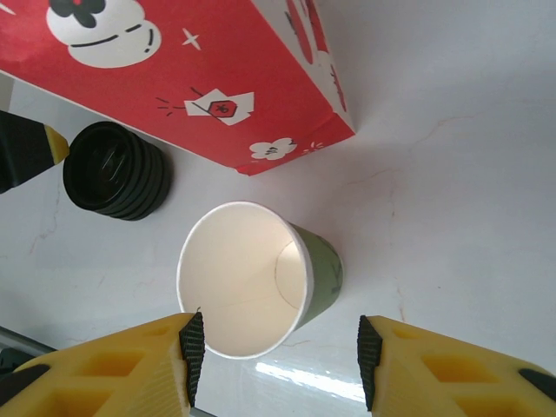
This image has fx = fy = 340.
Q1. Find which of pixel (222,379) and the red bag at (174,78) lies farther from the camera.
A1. pixel (222,379)

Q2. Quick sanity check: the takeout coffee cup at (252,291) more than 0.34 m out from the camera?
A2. No

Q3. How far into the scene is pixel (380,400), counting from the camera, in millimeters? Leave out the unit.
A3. 77

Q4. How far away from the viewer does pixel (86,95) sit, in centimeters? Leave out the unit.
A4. 16.9

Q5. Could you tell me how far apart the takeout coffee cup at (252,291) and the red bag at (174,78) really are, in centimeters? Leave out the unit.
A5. 16.5

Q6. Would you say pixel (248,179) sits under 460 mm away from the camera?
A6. Yes

